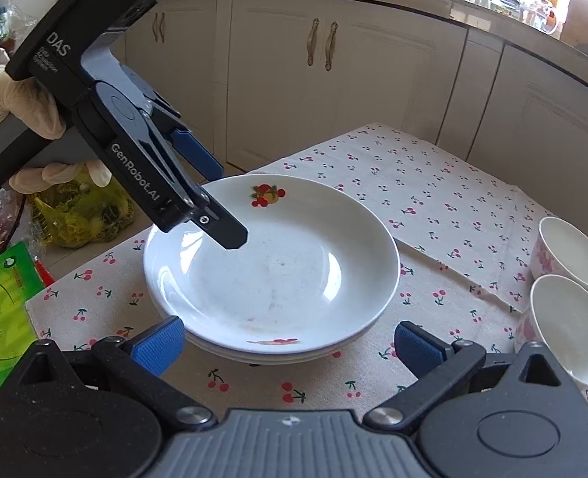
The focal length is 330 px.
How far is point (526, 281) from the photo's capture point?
0.284m

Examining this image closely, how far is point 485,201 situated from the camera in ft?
1.302

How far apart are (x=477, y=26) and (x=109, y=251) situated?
0.731 m

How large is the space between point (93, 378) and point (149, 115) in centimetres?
15.5

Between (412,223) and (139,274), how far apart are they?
274 mm

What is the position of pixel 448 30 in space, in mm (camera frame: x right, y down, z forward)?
(342, -465, 555)

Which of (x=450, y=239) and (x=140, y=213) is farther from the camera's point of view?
(x=140, y=213)

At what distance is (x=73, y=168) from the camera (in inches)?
6.86

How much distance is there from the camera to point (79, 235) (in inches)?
36.27

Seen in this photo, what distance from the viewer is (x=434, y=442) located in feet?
0.149

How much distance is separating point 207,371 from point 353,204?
17.2 centimetres

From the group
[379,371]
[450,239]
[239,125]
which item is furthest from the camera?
[239,125]

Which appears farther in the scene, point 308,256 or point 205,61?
point 205,61

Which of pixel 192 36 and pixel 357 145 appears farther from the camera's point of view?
pixel 192 36

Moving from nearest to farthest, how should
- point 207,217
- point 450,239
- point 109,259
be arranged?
1. point 207,217
2. point 109,259
3. point 450,239

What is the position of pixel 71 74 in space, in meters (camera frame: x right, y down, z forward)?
(-0.108, -0.081, 0.117)

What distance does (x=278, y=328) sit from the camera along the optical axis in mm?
204

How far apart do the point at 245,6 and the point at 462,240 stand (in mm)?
954

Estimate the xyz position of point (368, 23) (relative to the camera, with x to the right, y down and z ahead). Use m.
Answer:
(0.184, -0.528, 0.660)

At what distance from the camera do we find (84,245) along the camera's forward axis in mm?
962

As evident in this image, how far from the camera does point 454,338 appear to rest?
224mm

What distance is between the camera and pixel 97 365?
2.95 inches

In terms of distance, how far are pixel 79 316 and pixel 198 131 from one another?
121.7cm
